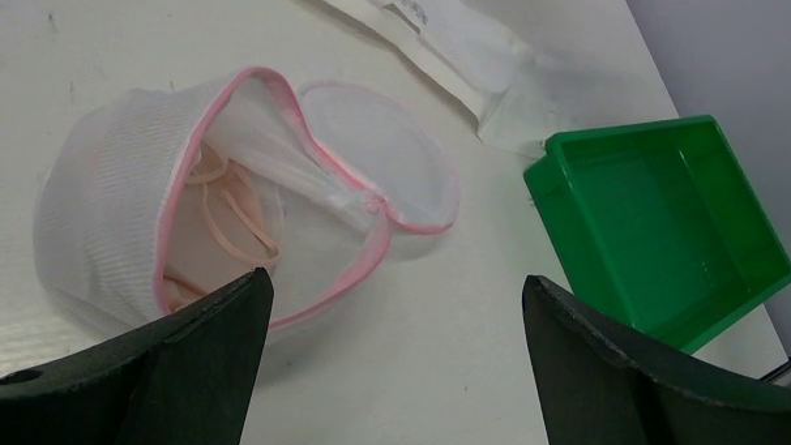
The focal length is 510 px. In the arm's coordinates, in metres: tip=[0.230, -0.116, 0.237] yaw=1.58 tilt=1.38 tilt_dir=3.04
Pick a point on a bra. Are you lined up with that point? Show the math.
Bra: at (240, 196)
Spot straight below the gripper: (223, 386)
Error right in the image ~ -0.016 m (measured in the arm's xy plane; from this camera angle, the point appears right of the landing spot)
Error up in the image ~ 0.119 m
Image right, in the arm's axes = (cos(yaw), sin(yaw)) = (cos(1.58), sin(1.58)) = (-0.009, 1.000)
Image up, in the arm's axes = (-sin(yaw), cos(yaw)) = (-1.000, -0.009)
Move = error right * image right + error up * image up = -0.016 * (-0.009, 1.000) + 0.119 * (-1.000, -0.009) = (-0.119, -0.017) m
Goal = tip + move = (0.230, -0.116) + (-0.119, -0.017) = (0.111, -0.133) m
Length of the move = sqrt((-0.119)**2 + (-0.017)**2) = 0.120 m
Lined up (within 0.02 m)? 0.120 >= 0.02, so no
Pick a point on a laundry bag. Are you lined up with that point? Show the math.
Laundry bag: at (106, 195)
Spot straight below the gripper: (223, 386)
Error right in the image ~ -0.085 m
Error up in the image ~ 0.059 m
Image right, in the arm's axes = (cos(yaw), sin(yaw)) = (cos(1.58), sin(1.58)) = (-0.009, 1.000)
Image up, in the arm's axes = (-sin(yaw), cos(yaw)) = (-1.000, -0.009)
Move = error right * image right + error up * image up = -0.085 * (-0.009, 1.000) + 0.059 * (-1.000, -0.009) = (-0.058, -0.086) m
Goal = tip + move = (0.230, -0.116) + (-0.058, -0.086) = (0.172, -0.202) m
Length of the move = sqrt((-0.058)**2 + (-0.086)**2) = 0.104 m
Lined up (within 0.02 m)? 0.104 >= 0.02, so no
